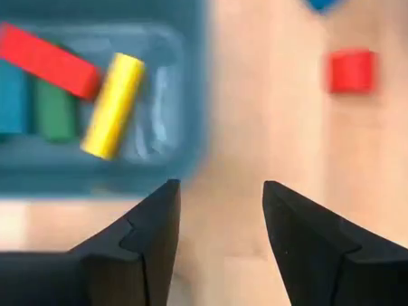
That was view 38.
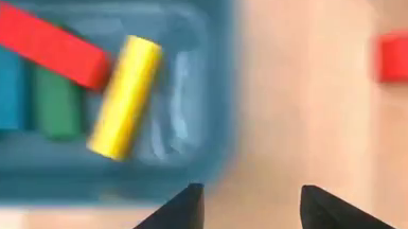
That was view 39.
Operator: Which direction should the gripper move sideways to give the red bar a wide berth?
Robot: Right
